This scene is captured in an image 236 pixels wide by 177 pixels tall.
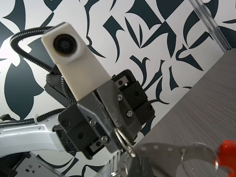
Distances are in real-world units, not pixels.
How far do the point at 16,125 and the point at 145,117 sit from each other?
1.037 feet

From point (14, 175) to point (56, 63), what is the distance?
0.359 m

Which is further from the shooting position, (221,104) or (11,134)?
(221,104)

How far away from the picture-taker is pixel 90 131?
182 millimetres

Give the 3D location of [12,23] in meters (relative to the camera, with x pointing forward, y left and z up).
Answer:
(0.641, 0.405, 0.242)

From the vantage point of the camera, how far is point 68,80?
175 mm

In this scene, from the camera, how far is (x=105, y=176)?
29.33 inches

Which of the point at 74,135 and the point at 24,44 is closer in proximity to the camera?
the point at 74,135

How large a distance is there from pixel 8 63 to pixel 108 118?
0.723m

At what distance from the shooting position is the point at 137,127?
0.164 metres

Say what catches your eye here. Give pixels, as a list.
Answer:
- keyring [216, 163]

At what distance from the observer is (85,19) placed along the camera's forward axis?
24.84 inches

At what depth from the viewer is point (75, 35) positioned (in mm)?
154

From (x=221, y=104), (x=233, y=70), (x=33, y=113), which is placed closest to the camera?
(x=221, y=104)

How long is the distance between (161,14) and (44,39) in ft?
1.971

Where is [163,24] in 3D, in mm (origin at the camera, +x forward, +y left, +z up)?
(627, -206, 275)

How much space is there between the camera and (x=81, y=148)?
18.3 centimetres

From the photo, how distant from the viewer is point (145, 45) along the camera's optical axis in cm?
65.5
